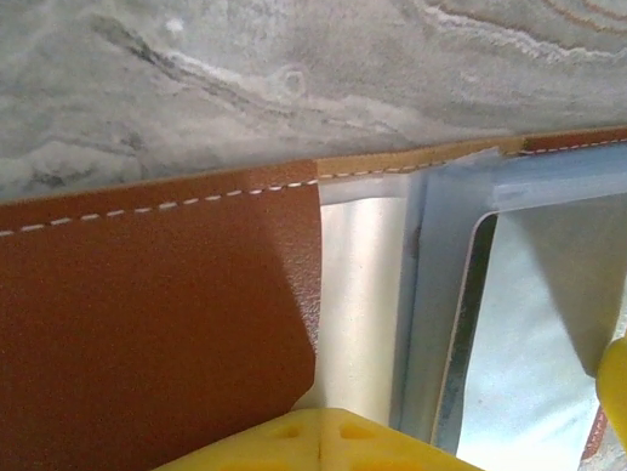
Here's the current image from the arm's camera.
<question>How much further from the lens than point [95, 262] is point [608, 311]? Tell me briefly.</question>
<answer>The extra depth of point [608, 311] over point [95, 262] is 4.1 centimetres.</answer>
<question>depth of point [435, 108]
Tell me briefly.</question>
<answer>The photo places point [435, 108] at a depth of 7.9 centimetres.</answer>
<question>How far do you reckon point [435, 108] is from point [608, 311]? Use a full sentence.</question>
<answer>Point [608, 311] lies at a distance from point [435, 108] of about 6.1 centimetres.</answer>
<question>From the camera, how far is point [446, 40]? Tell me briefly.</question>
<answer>The camera is separated from point [446, 40] by 7.6 centimetres.</answer>
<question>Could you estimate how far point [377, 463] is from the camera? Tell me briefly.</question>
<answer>Point [377, 463] is at a depth of 6.8 centimetres.</answer>
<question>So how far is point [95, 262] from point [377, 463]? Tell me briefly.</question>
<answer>The distance separating point [95, 262] and point [377, 463] is roughly 4.9 centimetres.</answer>
